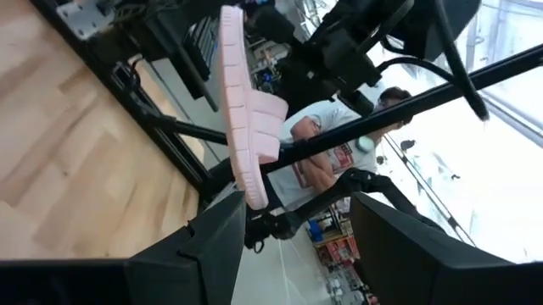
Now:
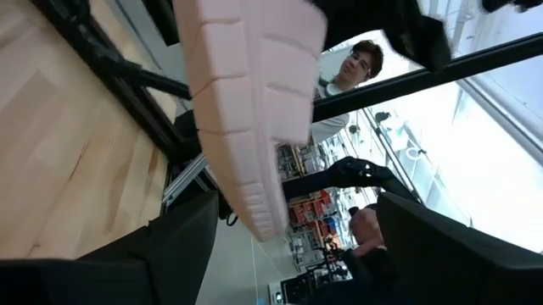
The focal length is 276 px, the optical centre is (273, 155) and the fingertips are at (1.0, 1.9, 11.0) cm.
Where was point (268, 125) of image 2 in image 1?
[255, 148]
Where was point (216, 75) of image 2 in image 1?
[233, 127]
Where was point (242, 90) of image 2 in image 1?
[244, 133]
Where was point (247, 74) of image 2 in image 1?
[246, 127]
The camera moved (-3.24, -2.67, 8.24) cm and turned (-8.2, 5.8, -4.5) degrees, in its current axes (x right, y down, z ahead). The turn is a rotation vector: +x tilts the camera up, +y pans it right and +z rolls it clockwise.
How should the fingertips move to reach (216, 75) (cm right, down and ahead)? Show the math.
Match in image 1: (233, 127)
Lens distortion: small
Corrected for the turn = (233, 127) rotated by (8.2, -5.8, 4.5) degrees = (207, 81)
Shift in x = 207 − 216 = -9 px, too small to triangulate
Estimated depth ≈ 11.1 cm
Right of the camera = (x − centre x) × depth / focal length = (216 − 273) × 11.1 / 276 = -2.3 cm
Down from the camera = (y − centre y) × depth / focal length = (75 − 155) × 11.1 / 276 = -3.2 cm
Offset = (right, down, depth) − fingertips = (-2.3, -3.2, 11.1) − (1.0, 1.9, 11.0) = (-3.3, -5.1, 0.1) cm
Is that point where the fingertips would close? no
